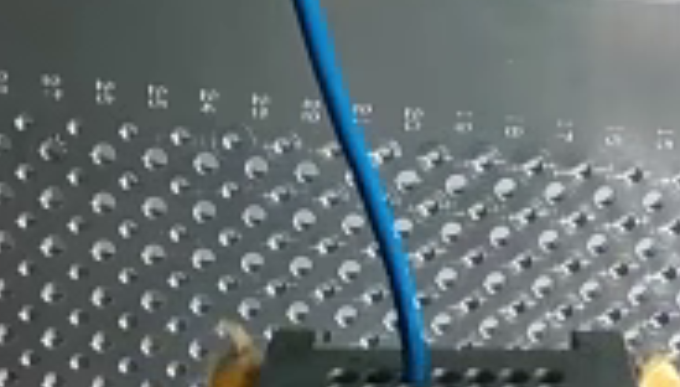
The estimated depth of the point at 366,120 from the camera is 17.3in.
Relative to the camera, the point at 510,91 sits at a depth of 17.0in.
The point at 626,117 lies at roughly 17.0in from the camera.
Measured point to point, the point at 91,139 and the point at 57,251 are 2.0in apart.
